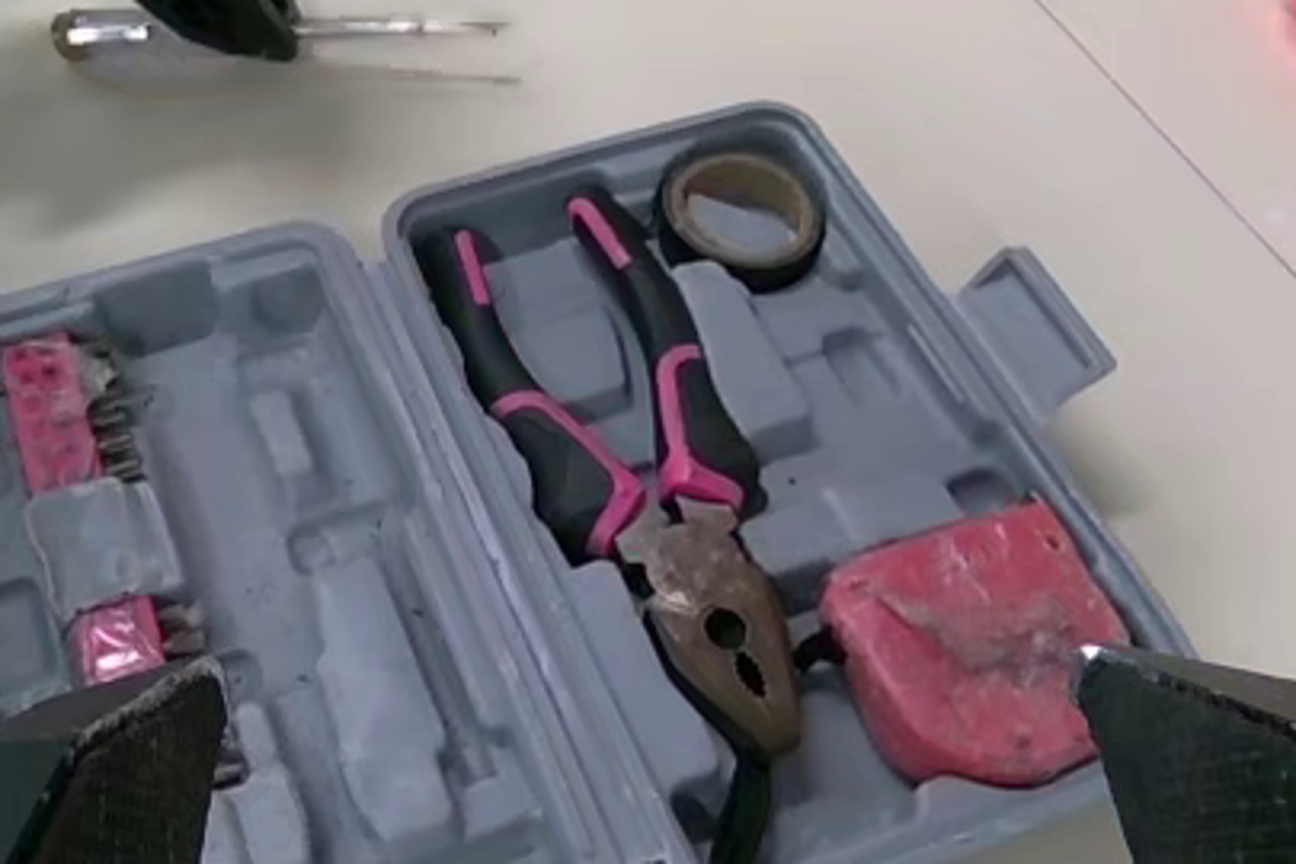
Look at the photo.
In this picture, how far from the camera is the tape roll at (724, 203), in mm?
Depth: 331 mm.

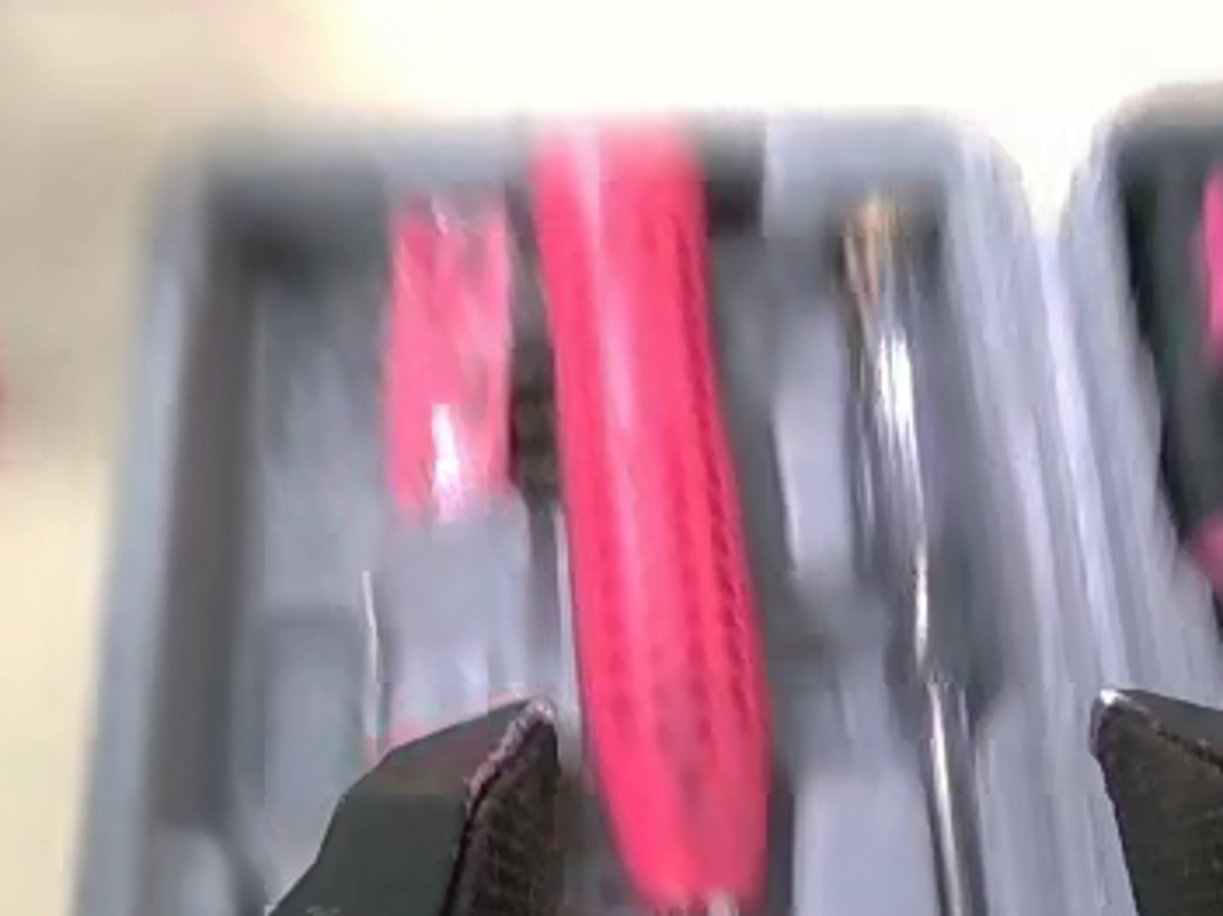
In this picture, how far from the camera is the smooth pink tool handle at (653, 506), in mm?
Depth: 168 mm.

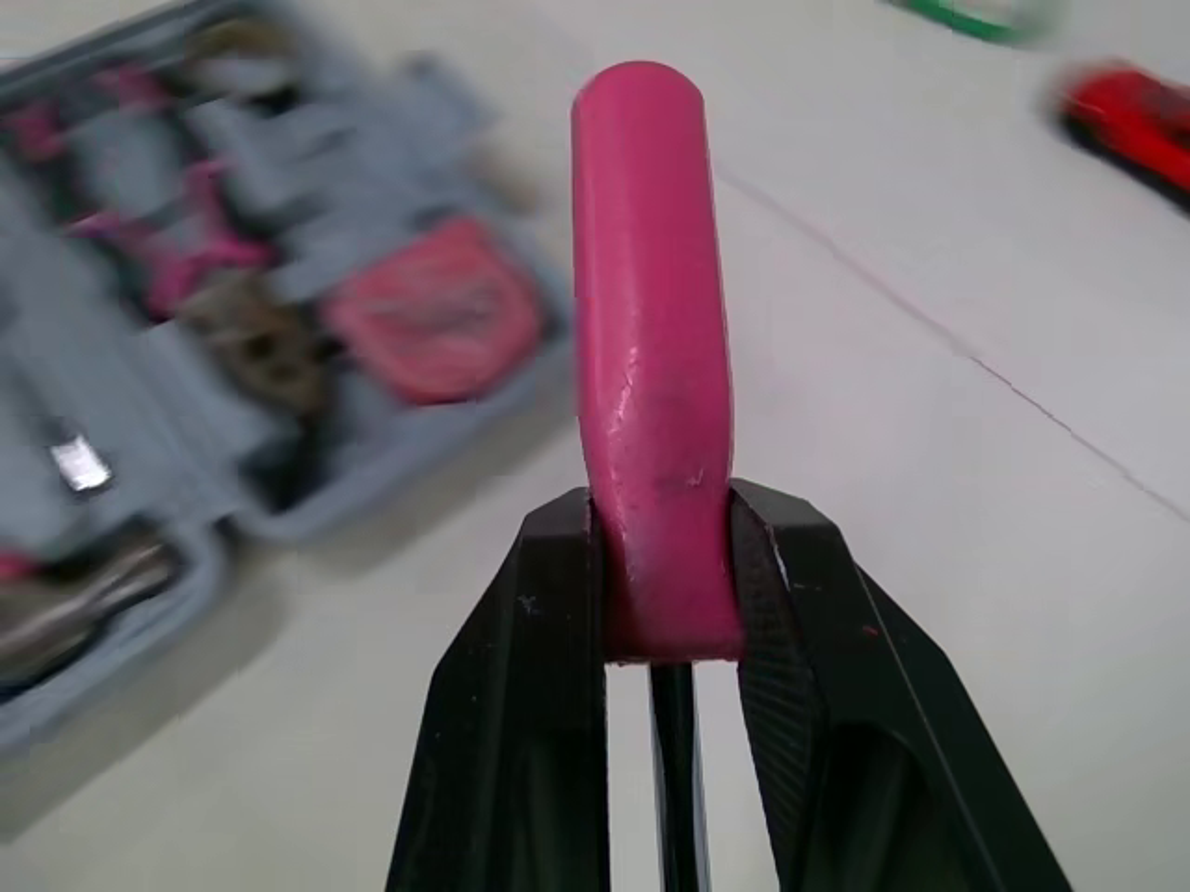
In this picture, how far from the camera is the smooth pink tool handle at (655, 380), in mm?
Depth: 94 mm.

